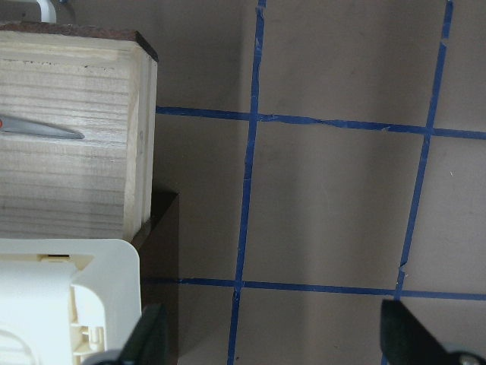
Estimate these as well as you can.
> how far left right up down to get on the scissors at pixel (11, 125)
24.0 centimetres left / 9.3 centimetres up.
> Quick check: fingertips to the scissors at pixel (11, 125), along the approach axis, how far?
19.2 centimetres.
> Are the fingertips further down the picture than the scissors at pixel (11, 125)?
Yes.
